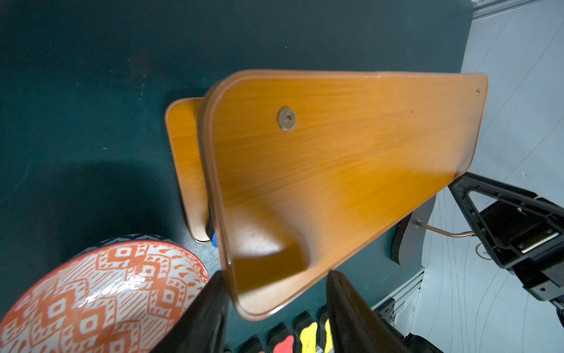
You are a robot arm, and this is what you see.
I'd like to know how much farther pixel (x=458, y=11) is than pixel (x=70, y=226) from where the camera is. Use centimeters.
30.9 cm
Compared with pixel (x=476, y=296), is pixel (x=385, y=131) closer to the camera? (yes/no)
yes
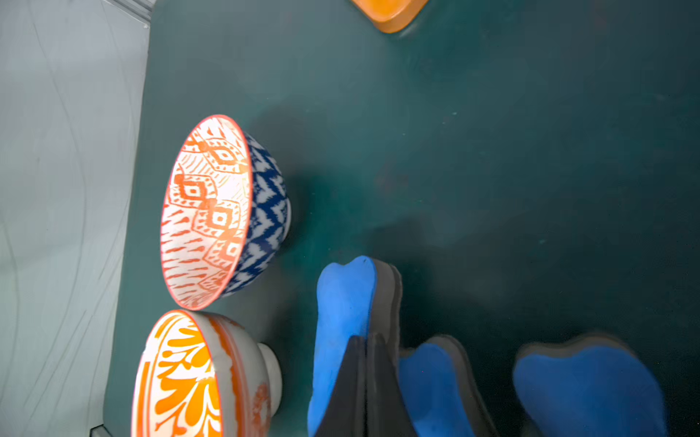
I'd like to know how much farther pixel (x=212, y=321) is than pixel (x=609, y=125) from where the camera is. Use centimeters.
4.7 cm
Compared with pixel (x=125, y=247), is pixel (x=348, y=127) closer to the camera? (yes/no)
yes
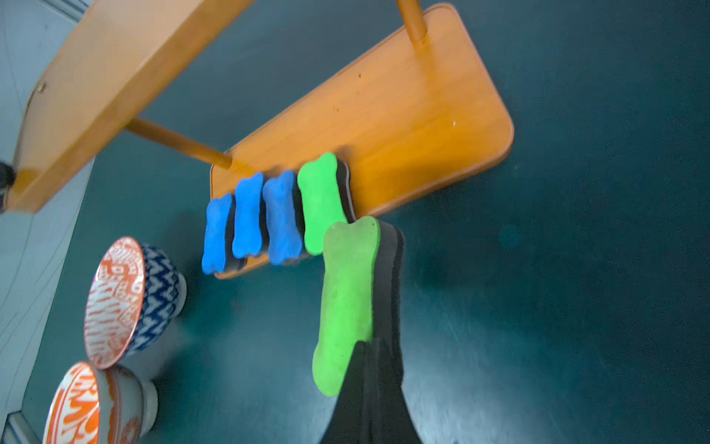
I'd like to know how much farther pixel (x=332, y=72) is than pixel (x=375, y=97) from where the camera is. Use centimeters.
4.0 cm
Compared with pixel (x=228, y=304), is pixel (x=534, y=402) closer to the camera? (yes/no)
yes
